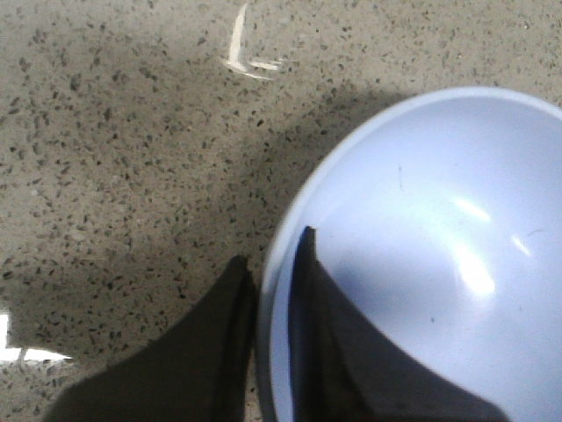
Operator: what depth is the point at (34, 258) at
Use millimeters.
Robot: 134 millimeters
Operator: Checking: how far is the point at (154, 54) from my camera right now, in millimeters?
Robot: 148 millimeters
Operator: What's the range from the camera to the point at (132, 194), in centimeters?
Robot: 14.3 centimeters
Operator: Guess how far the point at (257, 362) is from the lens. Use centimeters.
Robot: 9.9 centimeters
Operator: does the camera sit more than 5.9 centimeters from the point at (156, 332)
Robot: yep
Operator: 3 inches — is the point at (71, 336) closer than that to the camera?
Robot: nope
